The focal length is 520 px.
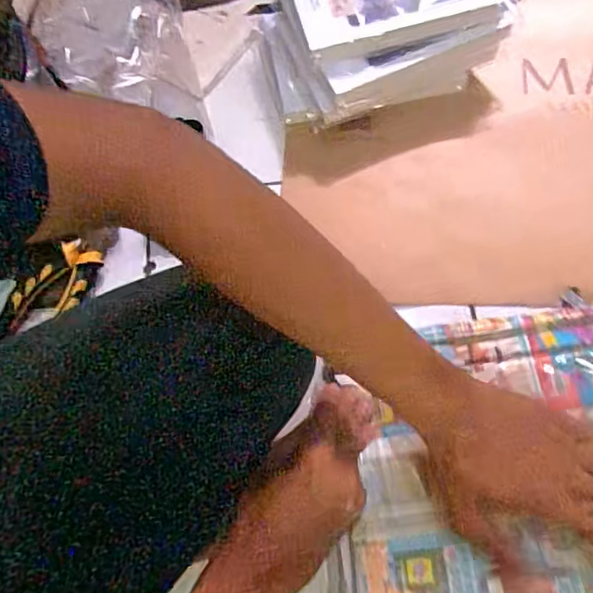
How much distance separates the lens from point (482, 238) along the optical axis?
517mm

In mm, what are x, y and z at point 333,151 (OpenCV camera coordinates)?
(41, -154, 524)

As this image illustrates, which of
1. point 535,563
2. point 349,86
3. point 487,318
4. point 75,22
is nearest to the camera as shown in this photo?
point 535,563

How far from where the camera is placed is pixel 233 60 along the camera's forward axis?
57.4cm

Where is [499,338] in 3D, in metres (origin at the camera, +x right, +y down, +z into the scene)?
(0.173, 0.033, 0.422)

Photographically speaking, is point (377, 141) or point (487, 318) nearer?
point (487, 318)

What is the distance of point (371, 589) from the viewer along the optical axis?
1.261 feet

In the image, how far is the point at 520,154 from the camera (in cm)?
51.1

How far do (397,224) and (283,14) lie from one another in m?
0.257

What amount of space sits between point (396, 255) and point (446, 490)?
22.8 centimetres

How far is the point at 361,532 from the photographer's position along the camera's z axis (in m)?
0.394

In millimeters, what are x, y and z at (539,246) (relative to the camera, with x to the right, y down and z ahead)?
(255, -54, 508)

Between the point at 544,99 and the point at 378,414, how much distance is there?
1.256 ft

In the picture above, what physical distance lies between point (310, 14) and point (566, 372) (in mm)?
404

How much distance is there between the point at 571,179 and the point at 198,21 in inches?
18.19

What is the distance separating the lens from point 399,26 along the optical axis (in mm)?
461

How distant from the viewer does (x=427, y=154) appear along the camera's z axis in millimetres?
518

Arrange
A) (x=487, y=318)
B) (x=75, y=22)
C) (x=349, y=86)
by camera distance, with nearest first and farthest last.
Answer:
1. (x=487, y=318)
2. (x=349, y=86)
3. (x=75, y=22)

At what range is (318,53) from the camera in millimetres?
474

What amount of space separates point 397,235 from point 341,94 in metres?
0.151

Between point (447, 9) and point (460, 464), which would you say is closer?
point (460, 464)

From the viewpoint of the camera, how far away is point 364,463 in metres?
0.408

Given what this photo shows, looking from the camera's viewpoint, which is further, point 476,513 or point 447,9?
point 447,9
